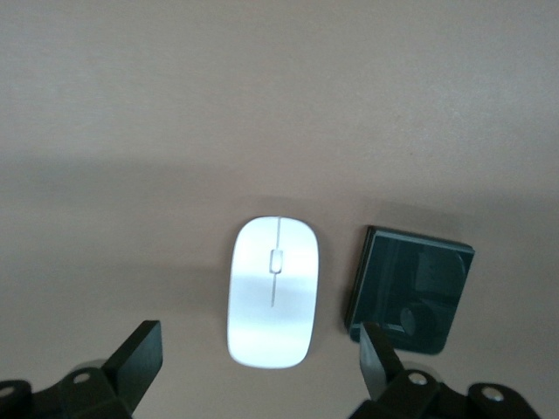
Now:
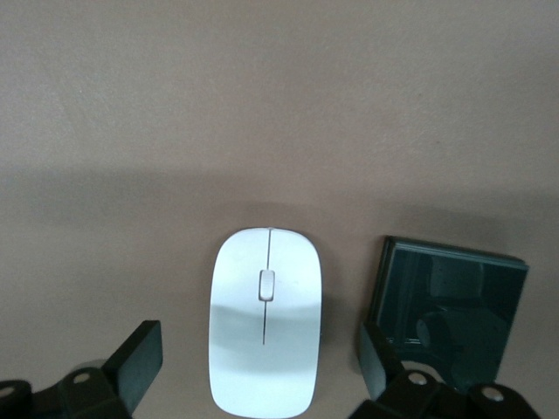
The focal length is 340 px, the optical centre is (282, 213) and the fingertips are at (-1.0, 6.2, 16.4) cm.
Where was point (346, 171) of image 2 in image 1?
[339, 174]
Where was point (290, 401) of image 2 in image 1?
[290, 353]
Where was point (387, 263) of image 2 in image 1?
[368, 247]
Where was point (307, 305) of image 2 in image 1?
[307, 277]
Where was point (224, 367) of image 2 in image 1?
[241, 325]
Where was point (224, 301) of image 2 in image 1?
[243, 273]
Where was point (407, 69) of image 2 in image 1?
[389, 96]
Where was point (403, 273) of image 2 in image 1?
[381, 255]
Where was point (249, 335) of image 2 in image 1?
[261, 300]
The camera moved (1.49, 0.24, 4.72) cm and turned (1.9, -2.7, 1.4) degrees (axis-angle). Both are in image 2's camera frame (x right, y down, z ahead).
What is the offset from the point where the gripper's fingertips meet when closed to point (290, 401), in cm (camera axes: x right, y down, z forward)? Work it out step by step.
Same point in image 1: (290, 353)
Lens distortion: small
With the camera's turn undone = (290, 353) rotated by (-1.9, 2.7, -1.4) degrees = (310, 366)
Parallax in y = 366 - 401 = -35 px
Pixels from centre = 366 - 213 = 153 px
Depth = (focal length * move down - pixels from centre * move ahead) / parallax = (340 * 0.24 - 153 * 4.72) / (-35) = (81.6 - 722.16) / (-35) = -640.56 / (-35) = 18.3 cm
Right of the camera = (x - centre x) * depth / focal length = (290 - 282) * 18.3 / 340 = 0.4 cm
Down from the camera = (y - centre y) * depth / focal length = (401 - 213) * 18.3 / 340 = 10.1 cm
Offset = (right, down, depth) - fingertips = (0.4, 10.1, 18.3) - (-1.0, 6.2, 16.4) = (1.4, 3.9, 1.9) cm
If I closed now, would that point be between the fingertips? no
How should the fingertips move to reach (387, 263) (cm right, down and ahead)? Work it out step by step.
Same point in image 1: (368, 247)
Lens distortion: small
With the camera's turn undone = (368, 247) rotated by (-1.9, 2.7, -1.4) degrees = (387, 257)
Parallax in y = 257 - 263 = -6 px, too small to triangulate
Depth by eye ~ 17.3 cm
Right of the camera = (x - centre x) * depth / focal length = (387 - 282) * 17.3 / 340 = 5.3 cm
Down from the camera = (y - centre y) * depth / focal length = (263 - 213) * 17.3 / 340 = 2.5 cm
Offset = (right, down, depth) - fingertips = (5.3, 2.5, 17.3) - (-1.0, 6.2, 16.4) = (6.3, -3.7, 0.9) cm
If I closed now, would that point be between the fingertips? no
